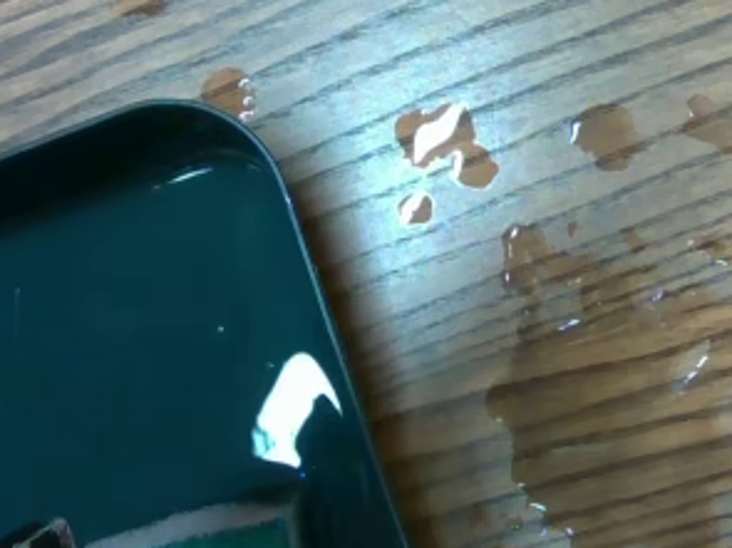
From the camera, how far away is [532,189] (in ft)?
0.66

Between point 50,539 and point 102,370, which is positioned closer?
point 50,539

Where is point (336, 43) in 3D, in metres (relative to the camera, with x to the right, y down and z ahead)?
(-0.007, -0.058, 0.205)

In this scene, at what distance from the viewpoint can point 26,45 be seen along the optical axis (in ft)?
0.70

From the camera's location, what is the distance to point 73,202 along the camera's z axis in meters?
0.21

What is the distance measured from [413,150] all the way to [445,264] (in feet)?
0.10

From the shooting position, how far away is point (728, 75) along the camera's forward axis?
0.631ft

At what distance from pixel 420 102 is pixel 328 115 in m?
0.02

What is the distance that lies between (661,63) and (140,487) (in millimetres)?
170

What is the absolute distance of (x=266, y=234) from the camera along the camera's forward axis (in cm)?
20.7

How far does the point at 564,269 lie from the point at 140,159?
0.11 meters

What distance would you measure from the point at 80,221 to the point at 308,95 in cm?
6.6

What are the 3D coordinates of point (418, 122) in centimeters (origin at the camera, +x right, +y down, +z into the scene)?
(1.4, -3.8, 20.3)

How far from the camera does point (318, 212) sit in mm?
207

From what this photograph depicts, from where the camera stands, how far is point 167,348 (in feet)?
0.69

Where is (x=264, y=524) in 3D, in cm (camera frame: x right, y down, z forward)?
(-2.2, 5.7, 18.7)

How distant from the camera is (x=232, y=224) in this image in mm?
208

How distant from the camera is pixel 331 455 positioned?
0.679 feet

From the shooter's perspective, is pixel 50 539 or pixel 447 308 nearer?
pixel 50 539

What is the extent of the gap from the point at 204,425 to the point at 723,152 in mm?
148

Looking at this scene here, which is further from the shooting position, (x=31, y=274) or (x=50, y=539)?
(x=31, y=274)
